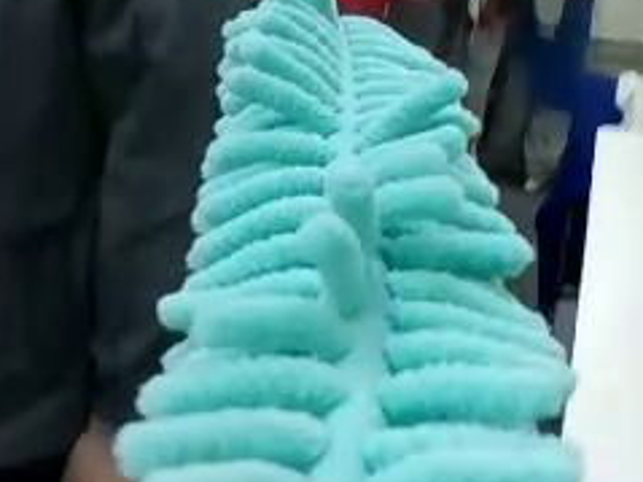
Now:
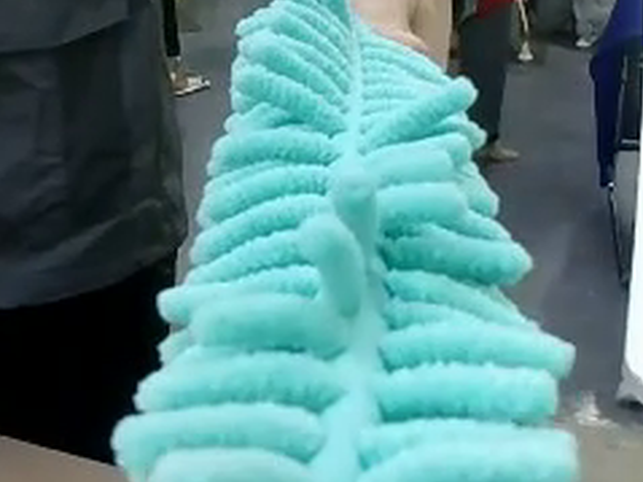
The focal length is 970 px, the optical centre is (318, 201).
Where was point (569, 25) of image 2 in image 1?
[517, 165]
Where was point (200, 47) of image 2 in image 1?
hidden
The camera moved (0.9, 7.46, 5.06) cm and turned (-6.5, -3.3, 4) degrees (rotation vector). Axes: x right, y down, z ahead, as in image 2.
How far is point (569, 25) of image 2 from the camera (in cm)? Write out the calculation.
In image 1: (517, 165)
Lens distortion: too large to triangulate
Estimated depth ≈ 336.3 cm
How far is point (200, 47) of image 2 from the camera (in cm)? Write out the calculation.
In image 1: hidden, so can't triangulate
Estimated depth ≈ 353.6 cm
